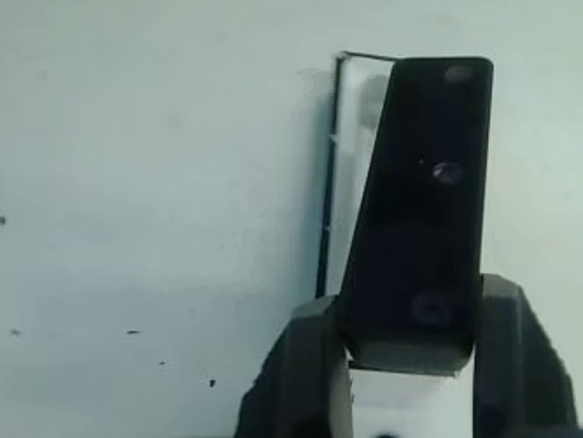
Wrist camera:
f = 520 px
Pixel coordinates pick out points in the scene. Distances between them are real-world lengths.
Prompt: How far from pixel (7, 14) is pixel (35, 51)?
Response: Just about 1.9 cm.

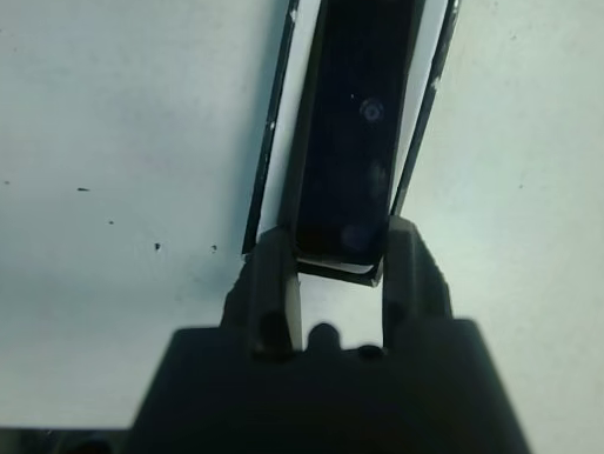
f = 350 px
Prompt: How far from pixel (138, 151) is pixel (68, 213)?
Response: Just about 3.5 cm.

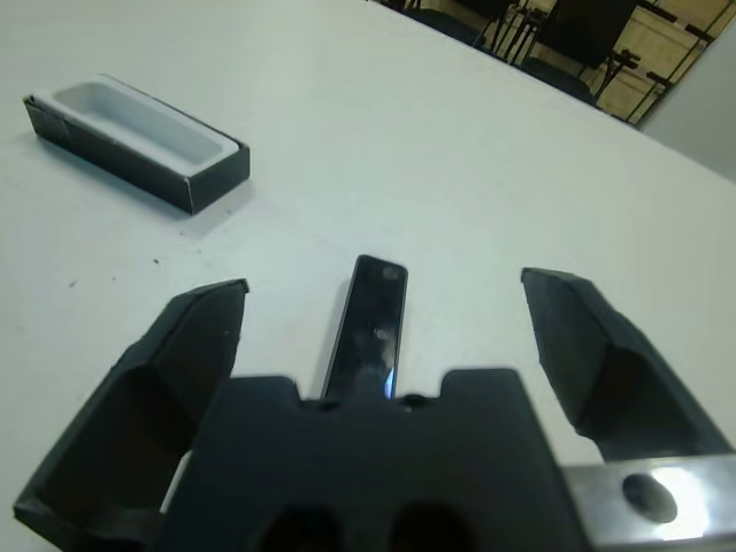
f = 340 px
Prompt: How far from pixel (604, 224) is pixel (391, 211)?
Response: Just about 20.6 cm.

